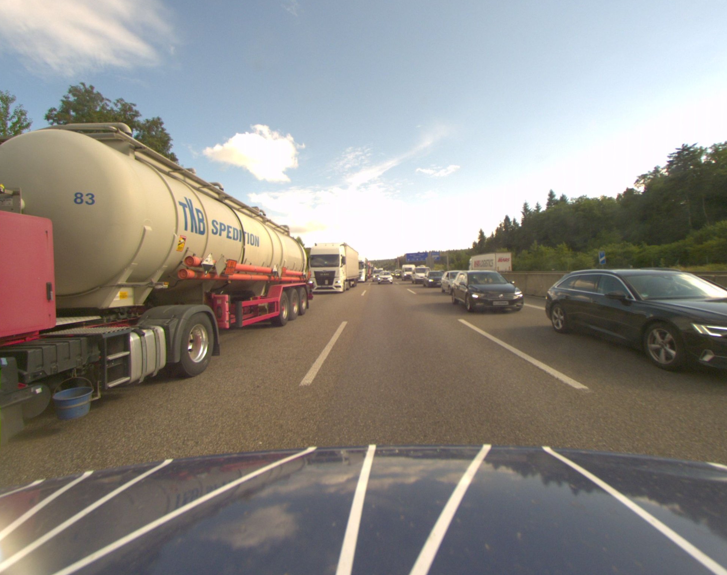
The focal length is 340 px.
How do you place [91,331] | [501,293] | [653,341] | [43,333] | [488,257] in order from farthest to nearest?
1. [488,257]
2. [501,293]
3. [653,341]
4. [91,331]
5. [43,333]

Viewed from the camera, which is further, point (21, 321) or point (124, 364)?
point (124, 364)

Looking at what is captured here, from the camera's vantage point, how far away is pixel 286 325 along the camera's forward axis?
10400 mm

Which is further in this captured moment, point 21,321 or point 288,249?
point 288,249

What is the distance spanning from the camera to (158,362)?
4.59 metres

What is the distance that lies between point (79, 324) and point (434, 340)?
6495 millimetres

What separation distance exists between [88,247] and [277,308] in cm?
570

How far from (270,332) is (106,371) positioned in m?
6.03

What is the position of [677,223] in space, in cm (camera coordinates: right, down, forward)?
(6602, -1337, 6869)

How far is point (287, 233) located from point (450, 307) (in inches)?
297

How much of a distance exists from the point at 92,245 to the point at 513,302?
10.7 m

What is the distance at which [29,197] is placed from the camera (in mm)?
3899

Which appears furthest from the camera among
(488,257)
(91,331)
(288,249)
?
(488,257)

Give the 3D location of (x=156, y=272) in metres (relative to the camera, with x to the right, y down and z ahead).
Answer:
(-3.01, -0.23, 5.03)

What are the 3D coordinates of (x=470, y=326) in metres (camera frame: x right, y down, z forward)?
(3.11, 1.11, 9.70)

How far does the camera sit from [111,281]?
14.2 feet

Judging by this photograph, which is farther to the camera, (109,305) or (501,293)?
(501,293)

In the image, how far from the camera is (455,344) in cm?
759

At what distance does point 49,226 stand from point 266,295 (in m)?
6.91

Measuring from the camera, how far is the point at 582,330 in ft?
22.2

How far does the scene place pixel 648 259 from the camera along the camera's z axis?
44.3m

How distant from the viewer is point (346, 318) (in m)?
12.3

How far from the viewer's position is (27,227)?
3.82 m
